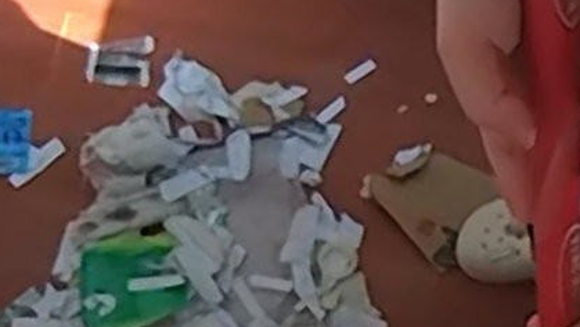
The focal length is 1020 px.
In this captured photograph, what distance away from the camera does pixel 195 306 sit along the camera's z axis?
1297 millimetres

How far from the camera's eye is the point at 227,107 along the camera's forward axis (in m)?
1.413

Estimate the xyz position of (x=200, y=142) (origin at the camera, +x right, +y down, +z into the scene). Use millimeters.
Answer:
(-119, -28, 1379)

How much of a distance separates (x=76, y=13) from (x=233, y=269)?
456 mm

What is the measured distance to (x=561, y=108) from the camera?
1.365 ft

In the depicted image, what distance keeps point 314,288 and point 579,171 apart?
2.904 ft

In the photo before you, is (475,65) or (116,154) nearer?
(475,65)

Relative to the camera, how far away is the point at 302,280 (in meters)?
1.305

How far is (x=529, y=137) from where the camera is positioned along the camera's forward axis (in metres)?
0.409

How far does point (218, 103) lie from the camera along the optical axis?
1.414 meters

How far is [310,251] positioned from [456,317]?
0.206 m

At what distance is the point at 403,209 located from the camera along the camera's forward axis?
1325 millimetres

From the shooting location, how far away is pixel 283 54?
1441 mm

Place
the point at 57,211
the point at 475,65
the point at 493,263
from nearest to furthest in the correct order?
1. the point at 475,65
2. the point at 493,263
3. the point at 57,211

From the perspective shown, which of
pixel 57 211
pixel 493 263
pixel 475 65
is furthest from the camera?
pixel 57 211

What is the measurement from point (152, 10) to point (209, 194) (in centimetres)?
31.0

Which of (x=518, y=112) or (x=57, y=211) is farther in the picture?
(x=57, y=211)

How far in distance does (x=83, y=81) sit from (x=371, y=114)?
403 millimetres

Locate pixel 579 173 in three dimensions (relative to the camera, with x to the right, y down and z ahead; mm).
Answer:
(125, 4, 435)

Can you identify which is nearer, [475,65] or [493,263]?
[475,65]

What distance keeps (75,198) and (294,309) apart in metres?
0.337

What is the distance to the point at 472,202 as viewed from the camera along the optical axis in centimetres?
131.1

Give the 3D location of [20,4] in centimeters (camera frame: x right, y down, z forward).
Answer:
(-38.3, -22.4, 150.5)
